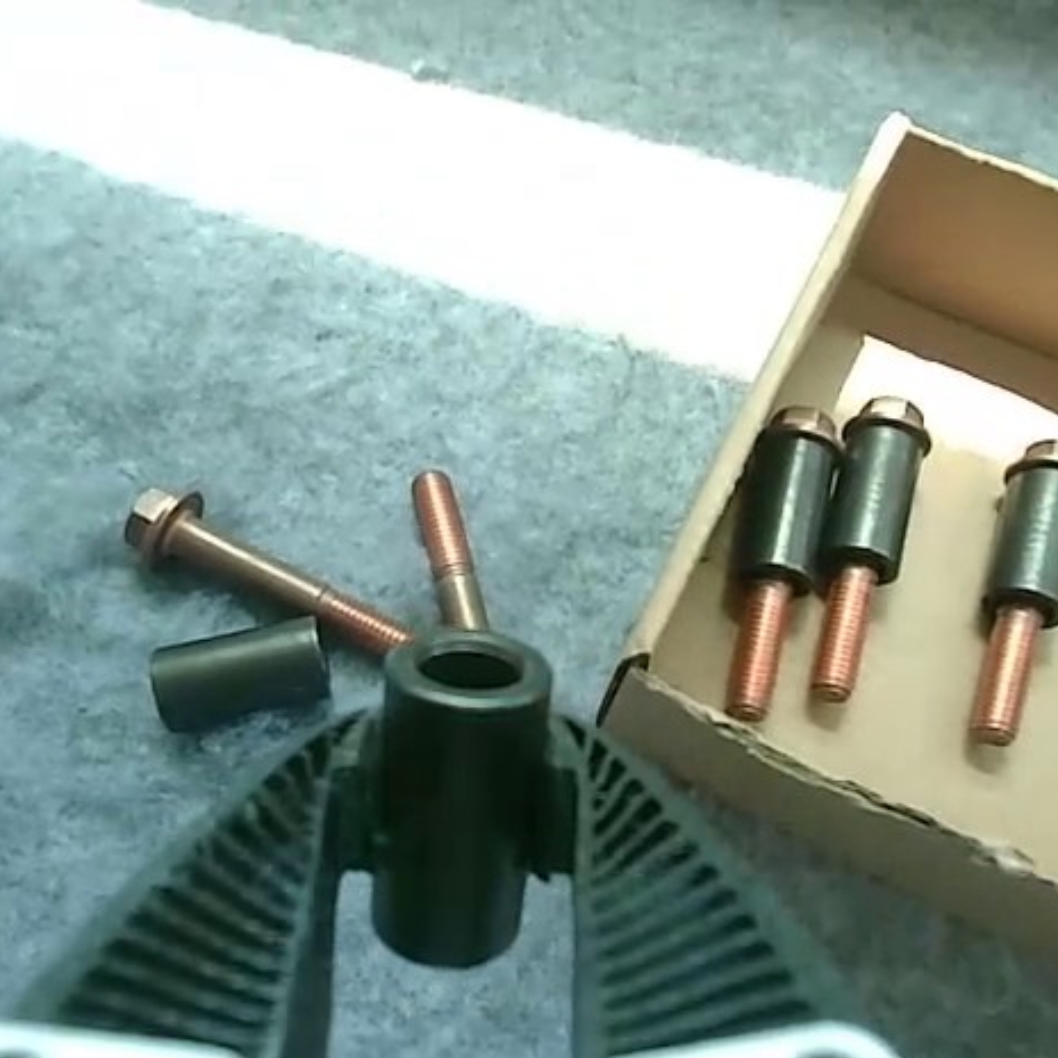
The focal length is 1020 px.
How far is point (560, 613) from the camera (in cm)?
23.7
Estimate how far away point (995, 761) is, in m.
0.23
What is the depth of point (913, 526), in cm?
25.1
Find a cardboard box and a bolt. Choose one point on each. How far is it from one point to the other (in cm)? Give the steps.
Cardboard box: at (979, 290), depth ≈ 26.9 cm
Bolt: at (164, 529), depth ≈ 22.4 cm
Difference in the image plane ≈ 20.7 cm
Depth difference = 26.9 − 22.4 = 4.5 cm
Straight-line distance = √(difference in the image plane² + depth difference²) = √(20.7² + 4.5²) = 21.2 cm
